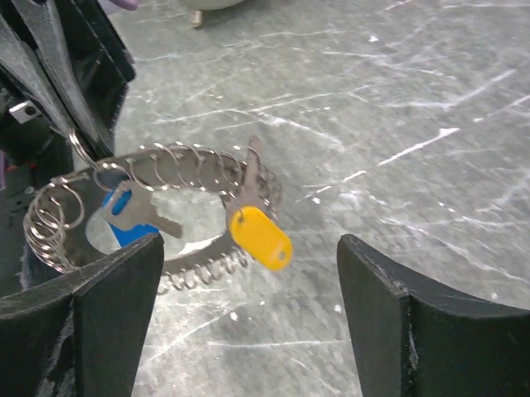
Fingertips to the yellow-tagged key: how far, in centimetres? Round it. 3
